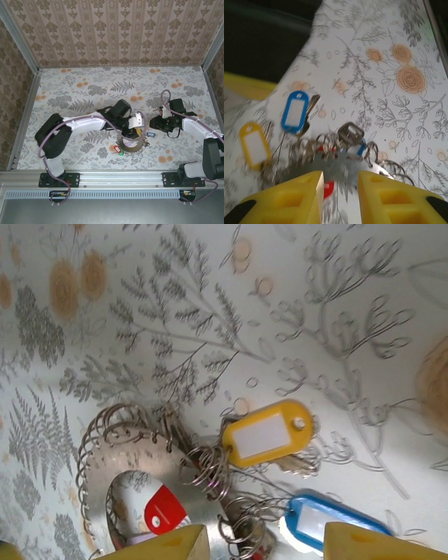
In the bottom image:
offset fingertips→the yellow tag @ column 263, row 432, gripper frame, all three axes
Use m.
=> 0.000 m to the left / 0.000 m up / 0.063 m forward
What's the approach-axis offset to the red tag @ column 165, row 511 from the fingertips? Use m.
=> approximately 0.073 m
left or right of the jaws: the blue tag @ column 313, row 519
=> right
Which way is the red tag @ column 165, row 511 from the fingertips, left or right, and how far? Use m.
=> 0.055 m to the left
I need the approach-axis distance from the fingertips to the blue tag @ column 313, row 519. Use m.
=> approximately 0.040 m
